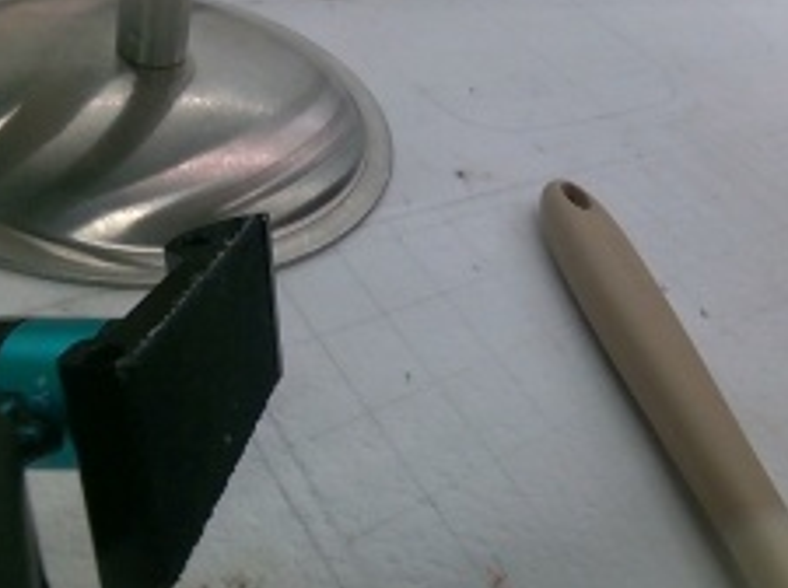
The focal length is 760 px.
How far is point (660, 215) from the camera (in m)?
0.286
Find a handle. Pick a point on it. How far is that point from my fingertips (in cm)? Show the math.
Where the fingertips would meet: at (538, 278), depth ≈ 11.4 cm
Handle: at (614, 288), depth ≈ 21.6 cm
Forward = object depth − fingertip depth = 21.6 − 11.4 = 10.2 cm
Right of the fingertips ≈ 3.0 cm
Down from the fingertips ≈ 1.0 cm
Straight-line distance = √(forward² + right² + down²) = √(10.2² + 3.0² + 1.0²) = 10.7 cm
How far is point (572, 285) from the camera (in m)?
0.226
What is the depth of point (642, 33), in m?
0.433
